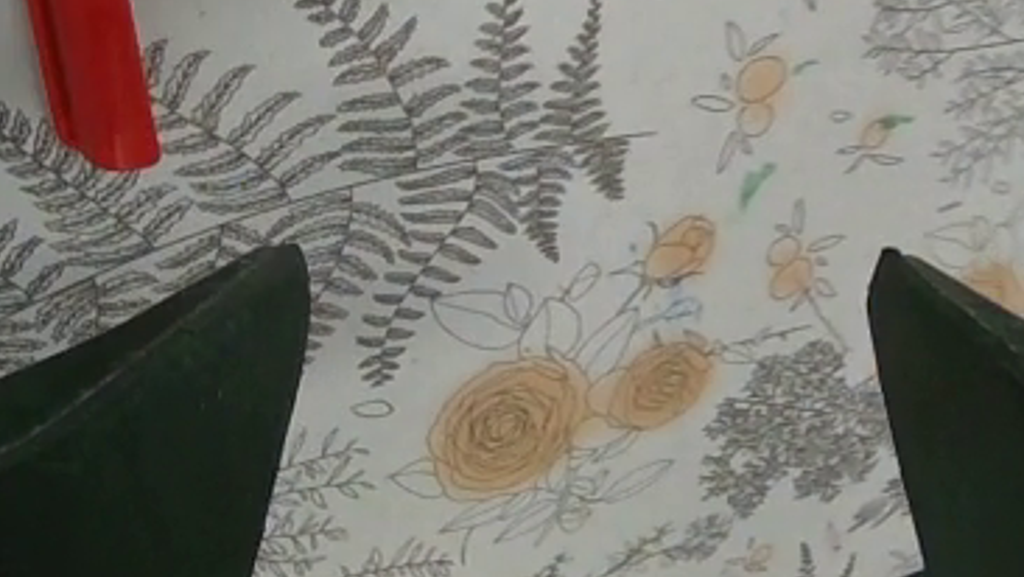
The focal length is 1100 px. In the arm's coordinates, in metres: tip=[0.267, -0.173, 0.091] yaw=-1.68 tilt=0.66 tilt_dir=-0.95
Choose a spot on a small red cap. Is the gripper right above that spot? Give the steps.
Small red cap: pixel (93, 32)
Spot straight below the gripper: (401, 96)
Offset right in the image ≈ -0.051 m
Offset up in the image ≈ 0.025 m
Image right, in the arm's axes = (cos(yaw), sin(yaw)) = (cos(-1.68), sin(-1.68)) = (-0.109, -0.994)
Image up, in the arm's axes = (-sin(yaw), cos(yaw)) = (0.994, -0.109)
Move = offset right × image right + offset up × image up = -0.051 × (-0.109, -0.994) + 0.025 × (0.994, -0.109) = (0.030, 0.048) m
Target = tip + move = (0.267, -0.173) + (0.030, 0.048) = (0.297, -0.125) m
Length of the move = √(0.030² + 0.048²) = 0.057 m
Lined up (within 0.02 m)? 0.057 ≥ 0.02, so no
